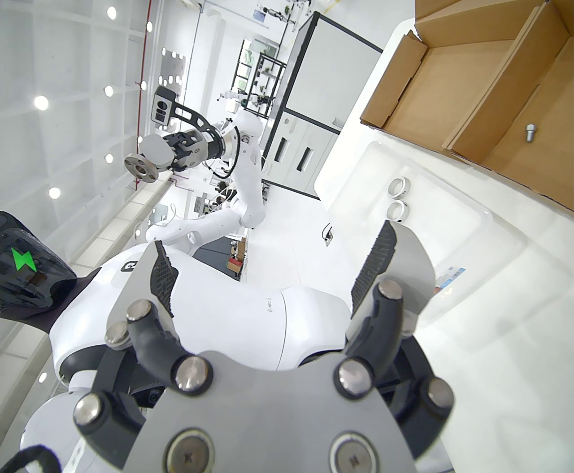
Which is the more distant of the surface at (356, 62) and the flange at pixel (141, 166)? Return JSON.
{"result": "surface at (356, 62)"}
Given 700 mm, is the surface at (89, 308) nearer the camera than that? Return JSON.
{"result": true}
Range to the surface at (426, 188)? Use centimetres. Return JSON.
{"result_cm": 39.3}
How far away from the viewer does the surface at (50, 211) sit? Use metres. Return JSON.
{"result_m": 4.380}
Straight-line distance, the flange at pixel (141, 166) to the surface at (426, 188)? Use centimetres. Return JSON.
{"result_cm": 51.1}
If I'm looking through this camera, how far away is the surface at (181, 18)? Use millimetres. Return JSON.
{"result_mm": 5295}
